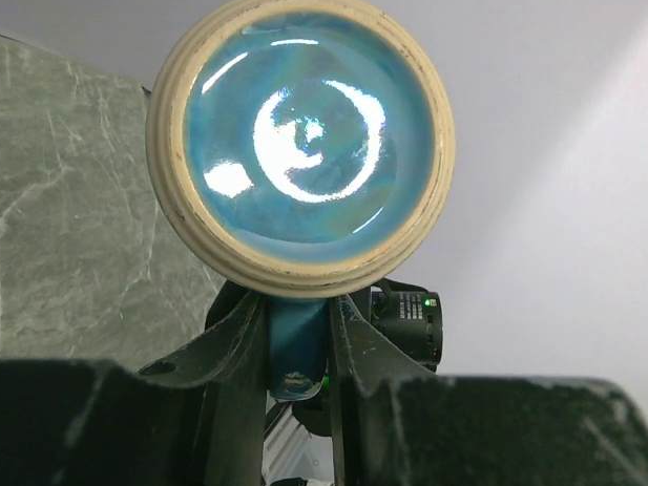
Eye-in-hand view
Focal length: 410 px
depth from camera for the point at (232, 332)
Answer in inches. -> Roughly 3.7 inches from the viewpoint.
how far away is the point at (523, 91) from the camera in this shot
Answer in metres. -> About 0.673 metres from the camera.
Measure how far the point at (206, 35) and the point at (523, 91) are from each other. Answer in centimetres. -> My estimate is 70.5 centimetres.
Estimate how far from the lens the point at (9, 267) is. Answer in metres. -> That's 0.469 metres.
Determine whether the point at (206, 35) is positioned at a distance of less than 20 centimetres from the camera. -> Yes
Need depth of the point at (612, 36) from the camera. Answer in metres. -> The point at (612, 36) sits about 0.630 metres away.
